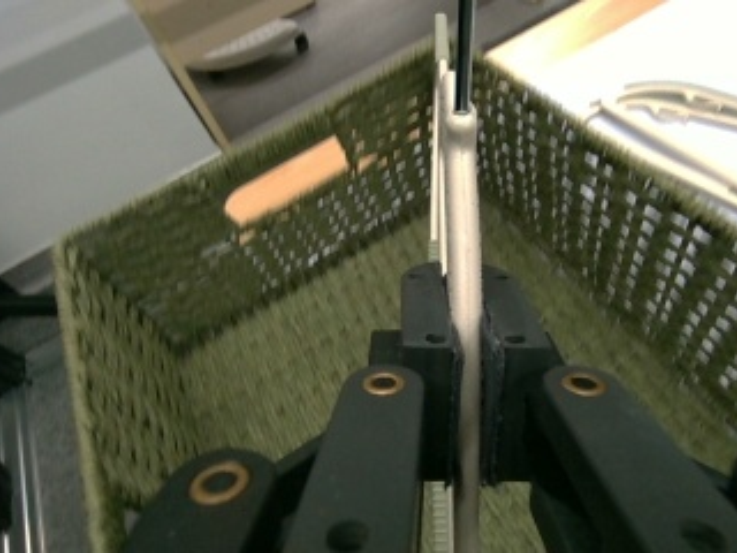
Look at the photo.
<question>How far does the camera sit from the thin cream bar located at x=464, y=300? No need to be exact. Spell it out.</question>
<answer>nine centimetres</answer>
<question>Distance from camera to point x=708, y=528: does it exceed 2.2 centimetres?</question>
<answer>yes</answer>
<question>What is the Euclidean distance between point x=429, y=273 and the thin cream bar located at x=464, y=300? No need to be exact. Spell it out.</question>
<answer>two centimetres</answer>
